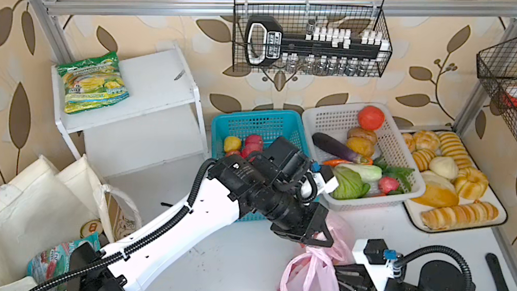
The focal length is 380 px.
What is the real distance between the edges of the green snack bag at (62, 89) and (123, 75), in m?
0.129
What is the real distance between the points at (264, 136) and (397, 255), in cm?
66.4
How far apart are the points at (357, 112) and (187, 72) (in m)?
0.547
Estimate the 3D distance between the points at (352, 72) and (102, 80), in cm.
56.9
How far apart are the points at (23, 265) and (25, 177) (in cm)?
18.5
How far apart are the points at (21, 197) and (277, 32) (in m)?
0.637
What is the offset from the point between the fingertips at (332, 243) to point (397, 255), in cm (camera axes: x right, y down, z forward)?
7.2, -0.8, -12.5
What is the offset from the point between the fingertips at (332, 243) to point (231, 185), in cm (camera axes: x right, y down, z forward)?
-17.5, -11.6, -17.2
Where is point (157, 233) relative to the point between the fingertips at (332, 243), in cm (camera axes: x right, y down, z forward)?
-26.3, -5.9, -22.4
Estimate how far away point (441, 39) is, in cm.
102.4
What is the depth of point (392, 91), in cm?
114.4
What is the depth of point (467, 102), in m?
1.166
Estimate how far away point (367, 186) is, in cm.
105.1
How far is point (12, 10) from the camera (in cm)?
85.2
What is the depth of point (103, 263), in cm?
43.3
